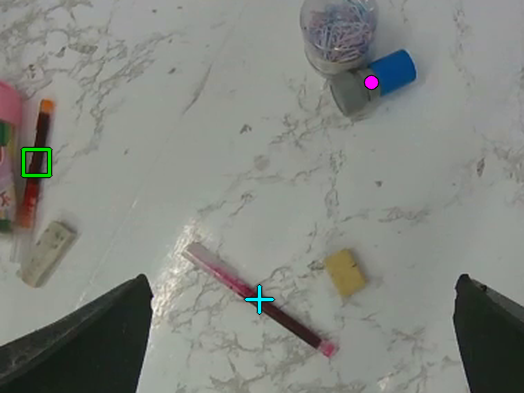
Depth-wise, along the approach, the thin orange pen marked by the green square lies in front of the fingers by 0.253 metres.
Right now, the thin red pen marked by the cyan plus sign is 0.277 metres from the gripper tips.
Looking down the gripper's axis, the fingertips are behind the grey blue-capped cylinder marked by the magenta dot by 0.268 metres.
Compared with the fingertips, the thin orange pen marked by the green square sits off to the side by 0.226 metres to the left.
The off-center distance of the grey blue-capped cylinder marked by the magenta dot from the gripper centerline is 0.053 metres to the right.
